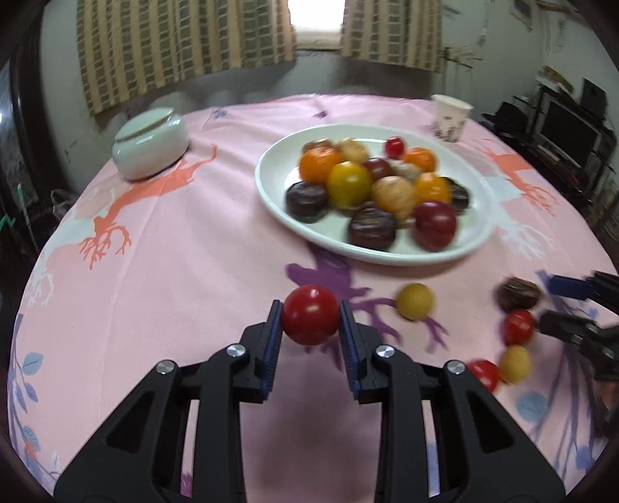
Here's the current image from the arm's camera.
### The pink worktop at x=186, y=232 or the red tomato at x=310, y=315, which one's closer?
the red tomato

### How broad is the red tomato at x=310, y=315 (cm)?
roughly 2.8cm

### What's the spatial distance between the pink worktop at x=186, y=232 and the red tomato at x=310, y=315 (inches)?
roughly 6.5in

